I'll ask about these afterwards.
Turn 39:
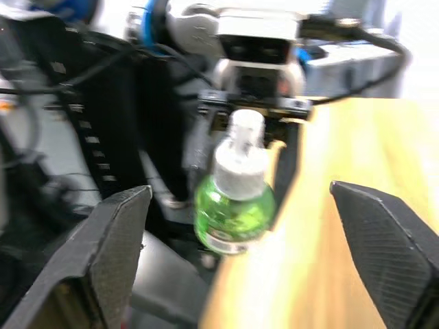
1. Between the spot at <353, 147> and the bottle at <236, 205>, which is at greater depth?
the spot at <353, 147>
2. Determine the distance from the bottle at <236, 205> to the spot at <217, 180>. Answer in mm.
16 mm
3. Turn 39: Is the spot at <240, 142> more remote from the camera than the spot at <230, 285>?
no
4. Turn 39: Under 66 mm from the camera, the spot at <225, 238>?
no
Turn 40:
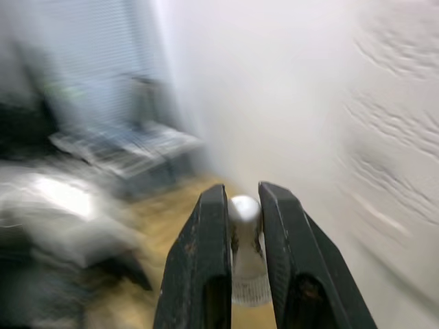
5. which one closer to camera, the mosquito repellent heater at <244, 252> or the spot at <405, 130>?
the mosquito repellent heater at <244, 252>
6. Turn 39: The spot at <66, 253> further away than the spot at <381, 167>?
no
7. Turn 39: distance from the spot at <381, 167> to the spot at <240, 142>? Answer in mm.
353 mm
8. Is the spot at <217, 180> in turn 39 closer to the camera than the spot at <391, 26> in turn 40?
yes
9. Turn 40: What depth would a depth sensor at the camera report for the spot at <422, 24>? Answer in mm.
138 mm
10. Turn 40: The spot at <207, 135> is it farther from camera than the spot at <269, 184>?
yes
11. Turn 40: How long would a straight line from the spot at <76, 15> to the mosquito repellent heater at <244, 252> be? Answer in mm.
1050 mm
